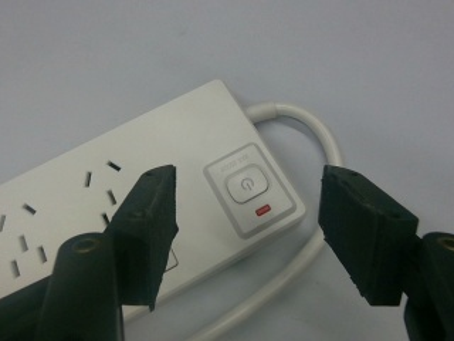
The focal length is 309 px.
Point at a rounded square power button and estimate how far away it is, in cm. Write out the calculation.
Location: (246, 185)
Edges: (230, 192), (265, 175)
Size in pixels = √((265 - 230)² + (192 - 175)²) = 39 px
True size ≈ 1.7 cm
Depth = focal length · true size / size in pixels = 309 · 1.7 / 39 = 13.5 cm
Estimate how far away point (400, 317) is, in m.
0.136
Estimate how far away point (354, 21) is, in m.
0.200
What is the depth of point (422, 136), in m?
0.168
